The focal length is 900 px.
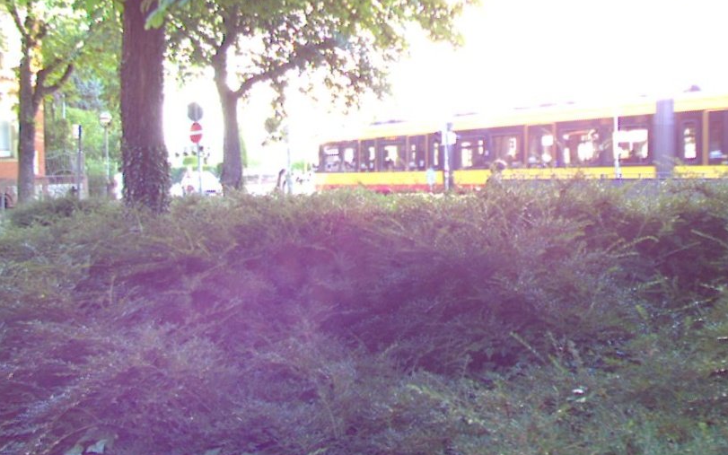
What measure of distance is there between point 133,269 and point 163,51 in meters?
9.02

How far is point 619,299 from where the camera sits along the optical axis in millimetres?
4951

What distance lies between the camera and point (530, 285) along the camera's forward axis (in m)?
4.78

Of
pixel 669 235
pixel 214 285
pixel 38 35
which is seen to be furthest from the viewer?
pixel 38 35

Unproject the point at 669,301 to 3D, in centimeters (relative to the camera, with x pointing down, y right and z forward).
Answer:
(45, 195, 571)

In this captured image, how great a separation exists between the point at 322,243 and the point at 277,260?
336mm

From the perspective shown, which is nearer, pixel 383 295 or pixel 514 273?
pixel 514 273

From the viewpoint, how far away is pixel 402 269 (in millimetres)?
5286

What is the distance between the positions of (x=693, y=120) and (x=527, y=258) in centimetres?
2273

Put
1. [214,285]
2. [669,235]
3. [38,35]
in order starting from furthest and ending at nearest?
[38,35]
[669,235]
[214,285]

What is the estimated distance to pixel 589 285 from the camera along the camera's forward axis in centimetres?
495

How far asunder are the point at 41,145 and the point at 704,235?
1324 inches

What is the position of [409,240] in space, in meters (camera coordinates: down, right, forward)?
(0.08, 0.29, 5.58)

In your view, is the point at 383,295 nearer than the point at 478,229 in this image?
No

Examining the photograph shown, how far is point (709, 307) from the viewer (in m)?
4.98

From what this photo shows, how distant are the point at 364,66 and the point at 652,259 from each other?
52.6 feet

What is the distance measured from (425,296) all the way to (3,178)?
32.2 metres

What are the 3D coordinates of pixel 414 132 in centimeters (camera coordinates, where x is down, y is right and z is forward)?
(-399, 218, 3832)

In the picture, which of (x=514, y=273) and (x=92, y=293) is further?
(x=92, y=293)

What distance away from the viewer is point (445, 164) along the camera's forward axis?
34788 millimetres

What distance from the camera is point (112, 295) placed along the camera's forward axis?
5.64m

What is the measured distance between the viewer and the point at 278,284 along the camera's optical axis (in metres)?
5.86

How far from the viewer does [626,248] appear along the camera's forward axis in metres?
6.29
